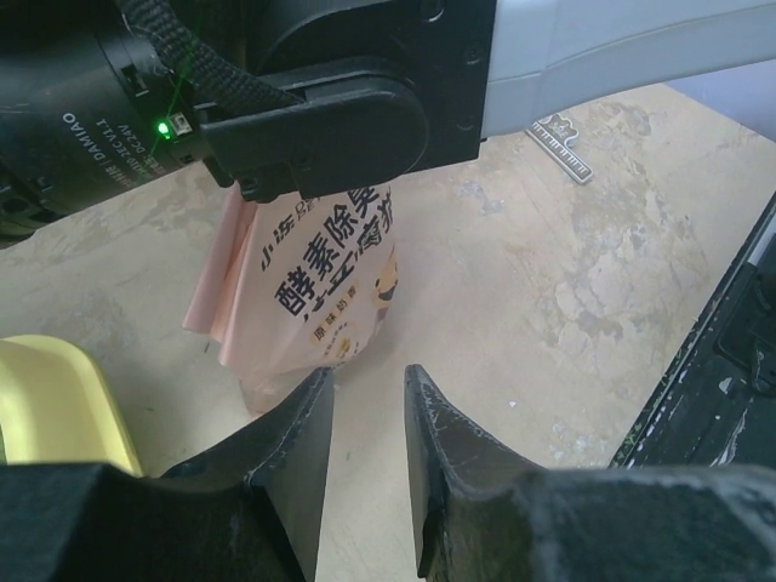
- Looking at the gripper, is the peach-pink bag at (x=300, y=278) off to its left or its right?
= left
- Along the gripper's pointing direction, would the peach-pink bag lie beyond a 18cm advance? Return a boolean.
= false
